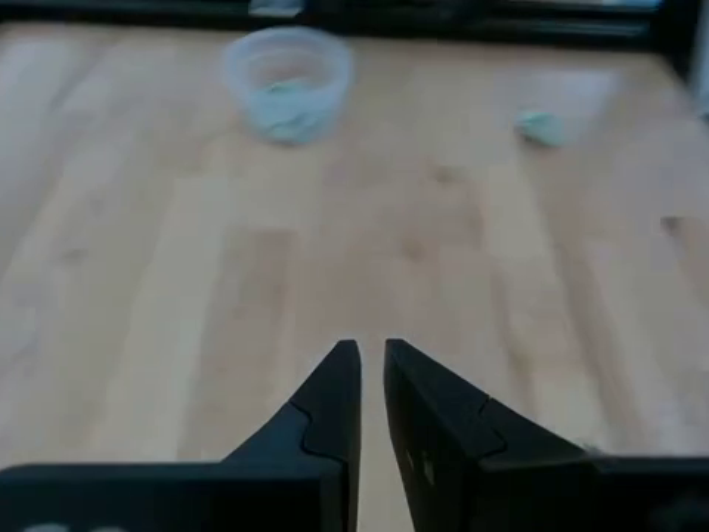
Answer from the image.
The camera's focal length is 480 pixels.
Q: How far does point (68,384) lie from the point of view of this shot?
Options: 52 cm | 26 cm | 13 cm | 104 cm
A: 26 cm
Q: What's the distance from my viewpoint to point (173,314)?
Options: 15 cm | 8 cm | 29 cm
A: 29 cm
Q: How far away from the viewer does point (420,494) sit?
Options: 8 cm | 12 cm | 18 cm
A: 8 cm
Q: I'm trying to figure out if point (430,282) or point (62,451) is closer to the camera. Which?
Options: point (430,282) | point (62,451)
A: point (62,451)
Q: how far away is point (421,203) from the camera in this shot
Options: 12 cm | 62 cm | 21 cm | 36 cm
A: 36 cm
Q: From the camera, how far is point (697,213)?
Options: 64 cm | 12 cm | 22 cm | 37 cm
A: 37 cm
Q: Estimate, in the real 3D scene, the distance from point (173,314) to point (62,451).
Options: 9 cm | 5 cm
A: 9 cm
